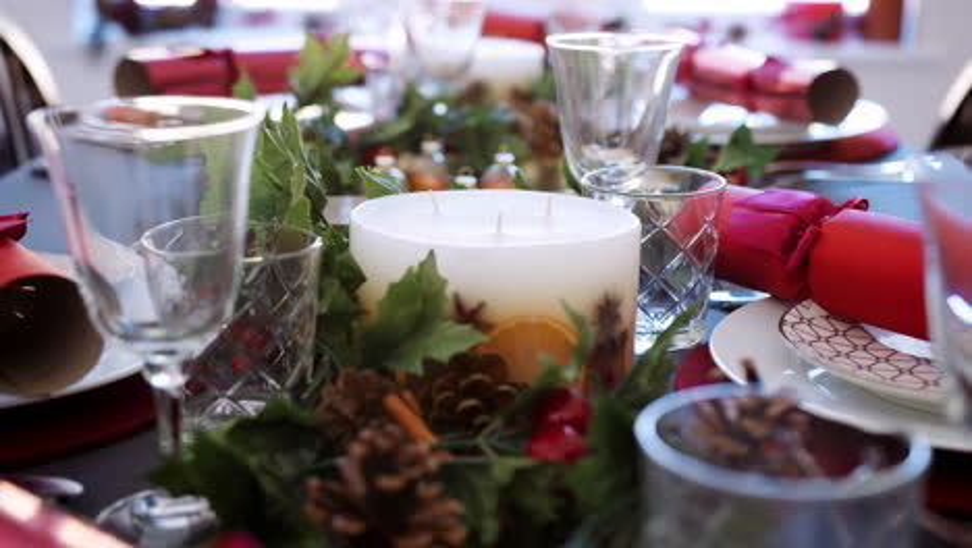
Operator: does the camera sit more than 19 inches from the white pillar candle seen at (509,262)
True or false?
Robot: true
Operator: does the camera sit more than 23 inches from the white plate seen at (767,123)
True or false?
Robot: true
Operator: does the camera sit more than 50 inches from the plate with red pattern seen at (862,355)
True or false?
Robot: false
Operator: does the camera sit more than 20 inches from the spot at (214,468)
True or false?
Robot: true
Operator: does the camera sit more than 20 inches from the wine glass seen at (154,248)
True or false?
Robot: true
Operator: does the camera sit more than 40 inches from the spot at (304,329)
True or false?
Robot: false
